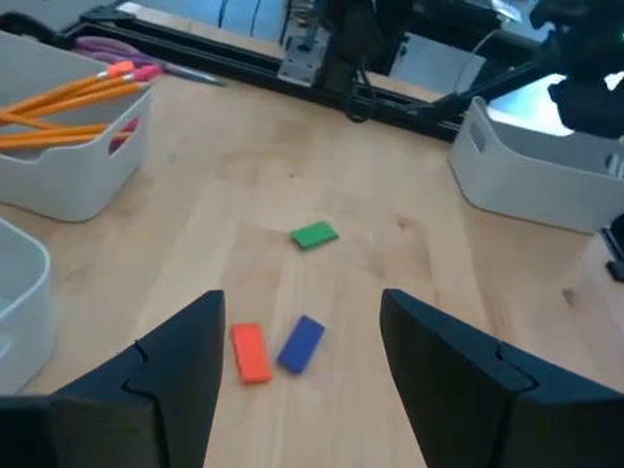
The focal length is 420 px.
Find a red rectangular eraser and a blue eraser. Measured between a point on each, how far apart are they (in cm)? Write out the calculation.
Red rectangular eraser: at (247, 337), depth ≈ 30.6 cm
Blue eraser: at (297, 351), depth ≈ 30.5 cm
Difference across the image ≈ 3.7 cm
Depth difference = 30.6 − 30.5 = 0.1 cm
Distance = √(difference across the image² + depth difference²) = √(3.7² + 0.1²) = 3.7 cm
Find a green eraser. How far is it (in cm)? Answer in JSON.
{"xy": [313, 234], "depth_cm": 39.9}
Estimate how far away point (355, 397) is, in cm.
29.5
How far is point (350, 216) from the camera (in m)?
0.44
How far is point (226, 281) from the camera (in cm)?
34.5
